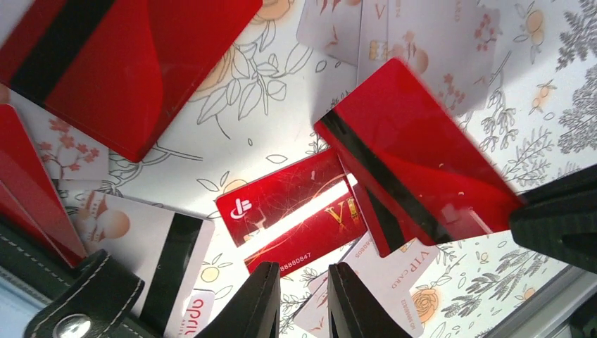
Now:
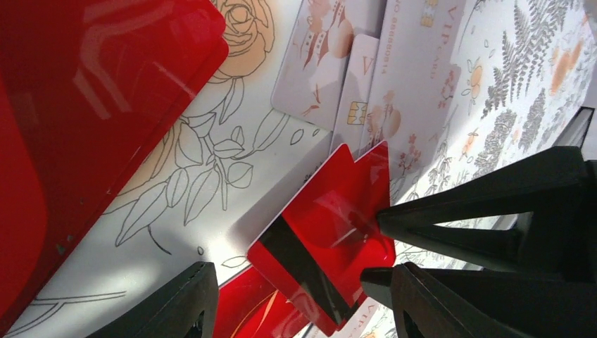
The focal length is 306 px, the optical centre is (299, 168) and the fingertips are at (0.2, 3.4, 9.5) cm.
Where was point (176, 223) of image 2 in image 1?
[233, 117]
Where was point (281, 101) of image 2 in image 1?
[305, 37]
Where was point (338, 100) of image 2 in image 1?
[358, 39]
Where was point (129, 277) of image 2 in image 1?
[205, 148]
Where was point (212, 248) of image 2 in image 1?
[259, 142]
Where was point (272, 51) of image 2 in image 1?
[295, 2]
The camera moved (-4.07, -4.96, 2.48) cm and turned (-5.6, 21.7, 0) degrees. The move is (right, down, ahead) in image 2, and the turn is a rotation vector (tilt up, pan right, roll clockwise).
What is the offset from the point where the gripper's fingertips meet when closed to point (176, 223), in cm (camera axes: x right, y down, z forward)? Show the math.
Match in image 1: (233, 117)
Lens distortion: small
Corrected for the turn = (233, 117) rotated by (5.6, -21.7, 0) degrees = (90, 73)
Disparity in y = 73 − 223 = -150 px
Pixels from centre = 73 − 168 = -95 px
Depth = (focal length × move down − pixels from centre × move ahead) ÷ disparity = (306 × (-4.96) − (-95) × 2.48) ÷ (-150) = (-1517.76 − (-235.6)) ÷ (-150) = -1282.16 ÷ (-150) = 8.5 cm
Right of the camera = (x − centre x) × depth ÷ focal length = (176 − 299) × 8.5 ÷ 306 = -3.4 cm
Down from the camera = (y − centre y) × depth ÷ focal length = (223 − 168) × 8.5 ÷ 306 = 1.5 cm
Offset = (right, down, depth) − fingertips = (-3.4, 1.5, 8.5) − (0.2, 3.4, 9.5) = (-3.6, -1.9, -1.0) cm
Between the fingers? no
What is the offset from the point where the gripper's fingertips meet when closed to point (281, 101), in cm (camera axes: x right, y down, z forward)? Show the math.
Match in image 1: (305, 37)
Lens distortion: small
Corrected for the turn = (305, 37) rotated by (5.6, -21.7, 0) degrees = (181, -11)
Disparity in y = -11 − 101 = -112 px
Pixels from centre = -11 − 168 = -179 px
Depth = (focal length × move down − pixels from centre × move ahead) ÷ disparity = (306 × (-4.96) − (-179) × 2.48) ÷ (-112) = (-1517.76 − (-443.92)) ÷ (-112) = -1073.84 ÷ (-112) = 9.6 cm
Right of the camera = (x − centre x) × depth ÷ focal length = (281 − 299) × 9.6 ÷ 306 = -0.6 cm
Down from the camera = (y − centre y) × depth ÷ focal length = (101 − 168) × 9.6 ÷ 306 = -2.1 cm
Offset = (right, down, depth) − fingertips = (-0.6, -2.1, 9.6) − (0.2, 3.4, 9.5) = (-0.8, -5.5, 0.1) cm
Between the fingers? no
